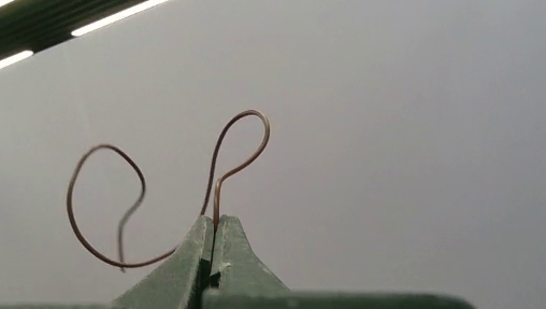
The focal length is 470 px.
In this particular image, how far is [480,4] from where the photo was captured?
700 mm

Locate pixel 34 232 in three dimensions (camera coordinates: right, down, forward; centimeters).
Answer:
(-50.3, 16.3, 94.2)

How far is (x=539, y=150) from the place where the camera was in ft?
2.311

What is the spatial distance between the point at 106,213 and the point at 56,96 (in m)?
0.252

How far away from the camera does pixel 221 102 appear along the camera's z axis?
813mm

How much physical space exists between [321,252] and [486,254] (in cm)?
25.5

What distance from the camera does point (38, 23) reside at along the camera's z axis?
11.531 feet

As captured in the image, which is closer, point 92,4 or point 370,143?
point 370,143

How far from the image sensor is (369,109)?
0.755 m

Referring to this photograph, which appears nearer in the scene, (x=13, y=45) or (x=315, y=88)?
(x=315, y=88)

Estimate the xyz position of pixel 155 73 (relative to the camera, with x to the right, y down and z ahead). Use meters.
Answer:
(-0.215, -0.146, 0.837)

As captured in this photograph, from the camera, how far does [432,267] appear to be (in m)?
0.761

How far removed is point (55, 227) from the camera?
92.8cm

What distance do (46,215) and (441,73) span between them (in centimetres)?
79.1

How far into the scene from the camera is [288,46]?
775mm

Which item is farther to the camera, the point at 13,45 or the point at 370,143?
the point at 13,45

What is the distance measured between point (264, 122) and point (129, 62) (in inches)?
11.13
